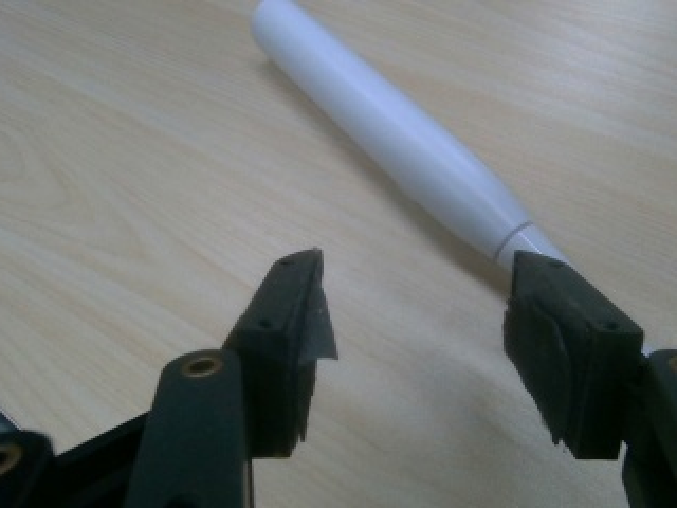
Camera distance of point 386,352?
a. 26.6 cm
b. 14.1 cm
b
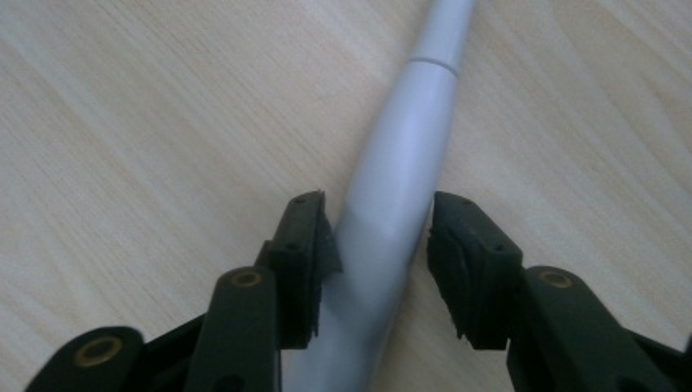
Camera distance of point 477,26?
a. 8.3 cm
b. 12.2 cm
b
